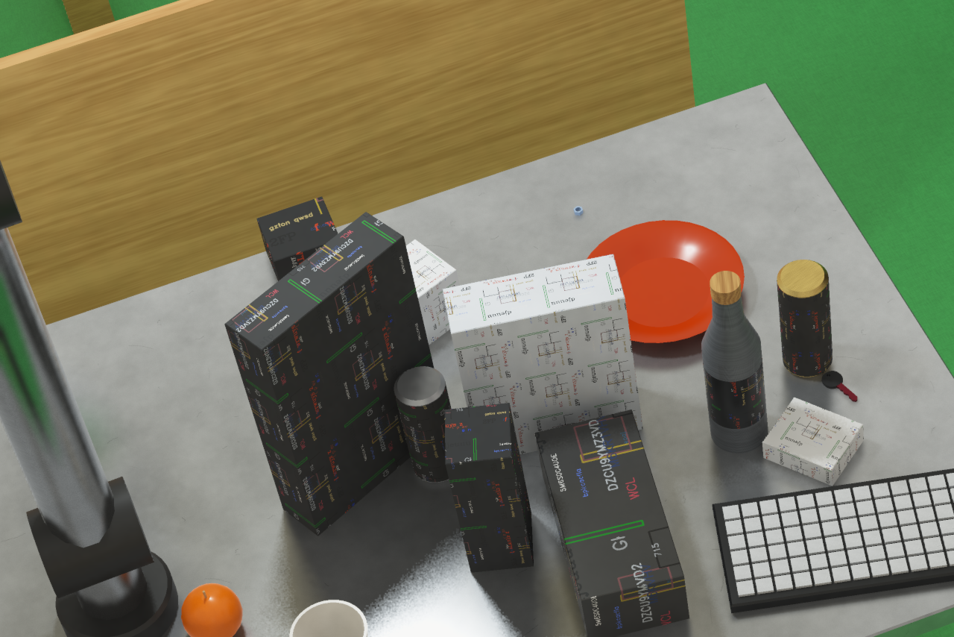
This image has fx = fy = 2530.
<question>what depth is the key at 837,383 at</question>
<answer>2.67 metres</answer>
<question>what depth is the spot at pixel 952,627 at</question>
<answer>3.57 metres</answer>
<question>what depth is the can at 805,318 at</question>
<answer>2.61 metres</answer>
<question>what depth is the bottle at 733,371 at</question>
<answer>2.54 metres</answer>
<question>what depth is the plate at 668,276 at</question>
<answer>2.81 metres</answer>
